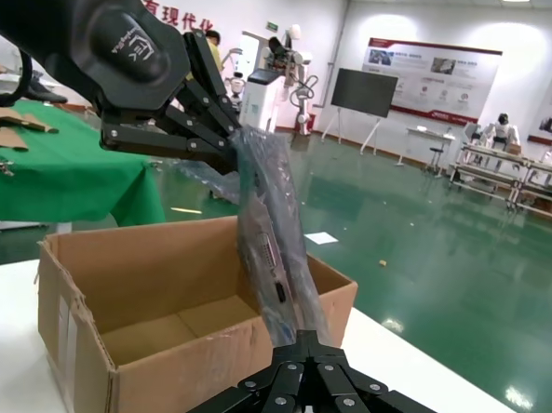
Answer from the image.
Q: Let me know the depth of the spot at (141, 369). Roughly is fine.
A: 283 mm.
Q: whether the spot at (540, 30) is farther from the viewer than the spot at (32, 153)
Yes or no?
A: Yes.
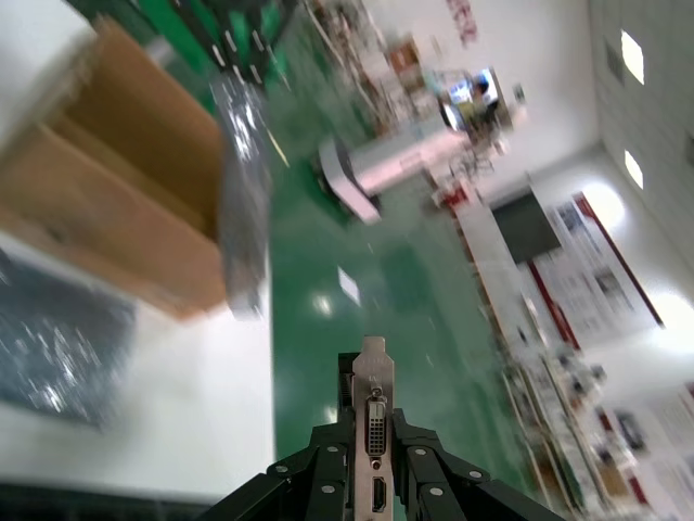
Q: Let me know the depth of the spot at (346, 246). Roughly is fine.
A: 3415 mm.
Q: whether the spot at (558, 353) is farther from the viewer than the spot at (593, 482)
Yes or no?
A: Yes.
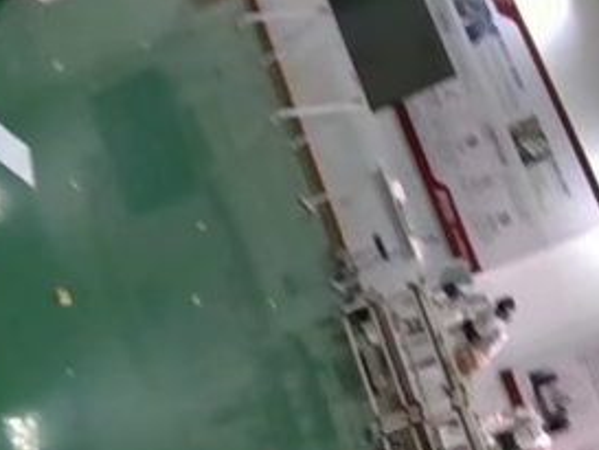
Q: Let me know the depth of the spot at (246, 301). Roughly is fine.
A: 4971 mm.
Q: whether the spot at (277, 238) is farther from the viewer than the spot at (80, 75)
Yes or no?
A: Yes.
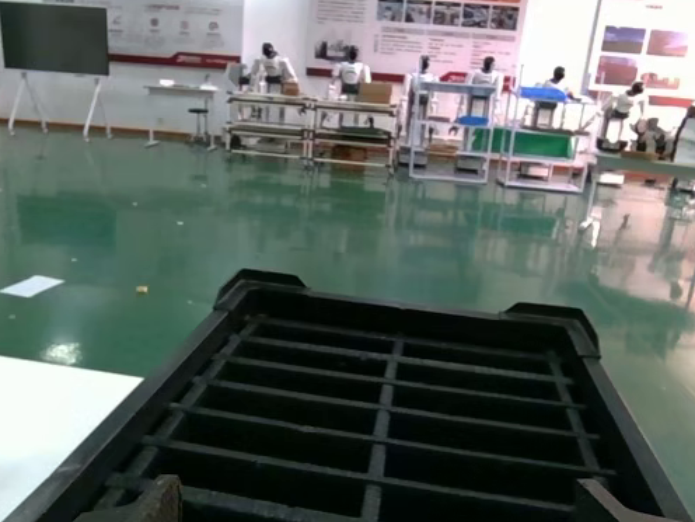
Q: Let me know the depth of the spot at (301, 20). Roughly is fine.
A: 6365 mm.
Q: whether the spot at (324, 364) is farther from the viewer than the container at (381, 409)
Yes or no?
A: Yes.
